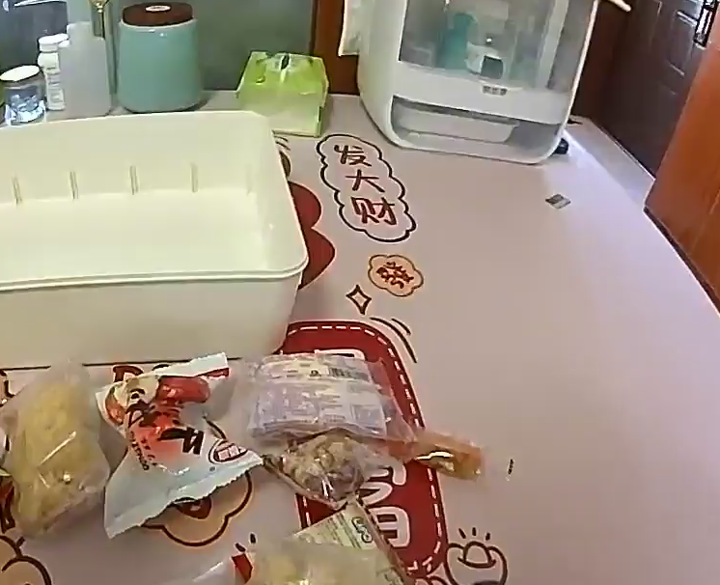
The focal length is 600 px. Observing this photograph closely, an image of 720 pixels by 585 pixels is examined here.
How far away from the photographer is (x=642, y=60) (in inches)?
108.68

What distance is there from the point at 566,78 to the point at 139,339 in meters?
0.595

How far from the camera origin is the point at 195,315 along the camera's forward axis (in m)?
0.368

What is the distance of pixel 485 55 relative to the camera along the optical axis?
0.652 metres

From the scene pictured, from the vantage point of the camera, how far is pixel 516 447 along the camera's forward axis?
0.404 m

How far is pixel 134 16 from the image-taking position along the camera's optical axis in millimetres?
633

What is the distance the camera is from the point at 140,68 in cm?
65.5

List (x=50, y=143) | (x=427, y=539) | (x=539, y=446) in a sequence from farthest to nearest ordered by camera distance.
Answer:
(x=50, y=143), (x=539, y=446), (x=427, y=539)

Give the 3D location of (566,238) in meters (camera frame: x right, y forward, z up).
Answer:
(0.234, 0.639, 0.067)

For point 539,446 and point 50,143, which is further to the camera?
point 50,143

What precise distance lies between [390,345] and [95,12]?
61.4 centimetres

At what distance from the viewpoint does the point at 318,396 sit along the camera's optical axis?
35.4cm

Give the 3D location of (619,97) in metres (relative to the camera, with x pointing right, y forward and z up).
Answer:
(1.490, 2.979, 1.135)

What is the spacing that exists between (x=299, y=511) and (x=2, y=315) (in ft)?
0.745

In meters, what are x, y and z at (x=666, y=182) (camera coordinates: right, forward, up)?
(1.264, 2.160, 0.494)

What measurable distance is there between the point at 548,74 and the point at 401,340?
0.429m

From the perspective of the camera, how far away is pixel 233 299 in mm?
366

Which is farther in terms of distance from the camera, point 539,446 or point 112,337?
point 539,446

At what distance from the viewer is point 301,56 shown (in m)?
0.723

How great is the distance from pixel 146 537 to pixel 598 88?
3469 millimetres

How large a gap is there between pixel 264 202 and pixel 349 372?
0.665 feet

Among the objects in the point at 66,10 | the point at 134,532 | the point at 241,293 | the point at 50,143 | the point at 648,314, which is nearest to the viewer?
the point at 134,532

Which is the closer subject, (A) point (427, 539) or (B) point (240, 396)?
(A) point (427, 539)
